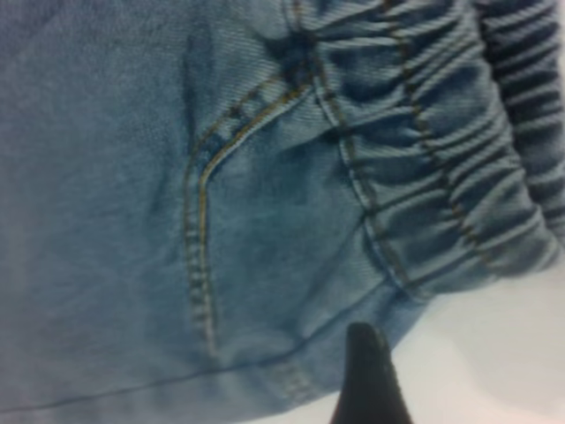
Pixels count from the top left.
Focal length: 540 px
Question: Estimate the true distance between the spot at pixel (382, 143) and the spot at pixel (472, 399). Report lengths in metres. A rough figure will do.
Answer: Roughly 0.08 m.

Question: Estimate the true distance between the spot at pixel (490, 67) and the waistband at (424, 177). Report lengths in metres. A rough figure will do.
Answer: Roughly 0.03 m.

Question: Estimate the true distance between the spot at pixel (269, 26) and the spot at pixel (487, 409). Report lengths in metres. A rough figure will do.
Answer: Roughly 0.13 m.

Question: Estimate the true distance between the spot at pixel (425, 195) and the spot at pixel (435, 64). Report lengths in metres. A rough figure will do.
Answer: Roughly 0.04 m.

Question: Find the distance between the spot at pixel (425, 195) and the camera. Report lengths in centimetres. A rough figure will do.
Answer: Roughly 16 cm.

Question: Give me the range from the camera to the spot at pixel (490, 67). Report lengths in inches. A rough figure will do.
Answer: Roughly 6 in.

